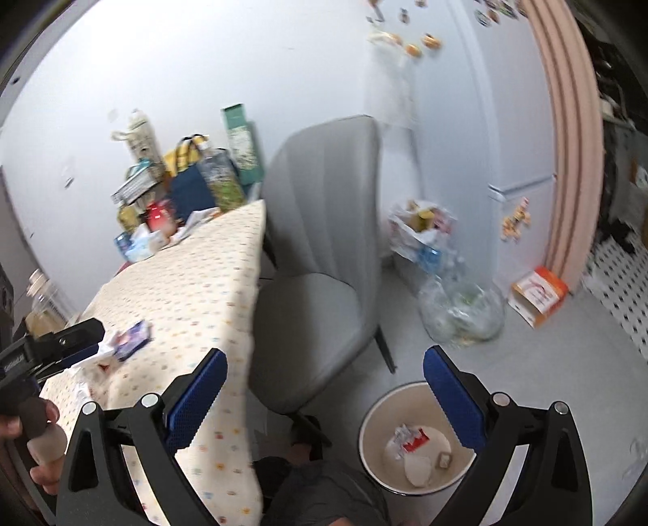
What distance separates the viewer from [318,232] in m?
0.744

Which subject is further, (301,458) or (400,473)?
(301,458)

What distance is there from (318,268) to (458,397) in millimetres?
755

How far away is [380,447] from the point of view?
20.07 inches

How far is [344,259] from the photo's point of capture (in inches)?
27.48

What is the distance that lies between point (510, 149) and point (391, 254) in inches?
35.36

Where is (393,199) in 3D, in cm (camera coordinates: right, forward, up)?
(34.6, 117.6, 39.2)

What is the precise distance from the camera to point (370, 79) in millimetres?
820

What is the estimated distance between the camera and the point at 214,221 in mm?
624

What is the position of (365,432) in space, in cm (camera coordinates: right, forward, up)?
(8.0, 41.2, -30.2)

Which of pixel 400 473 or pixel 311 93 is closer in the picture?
pixel 400 473

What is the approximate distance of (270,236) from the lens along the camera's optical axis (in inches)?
32.88

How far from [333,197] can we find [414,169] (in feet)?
2.308

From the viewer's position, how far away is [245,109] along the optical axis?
0.837 m

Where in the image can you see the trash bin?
(417,441)

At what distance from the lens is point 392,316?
3.773 feet

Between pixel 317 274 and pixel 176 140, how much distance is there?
0.875 metres
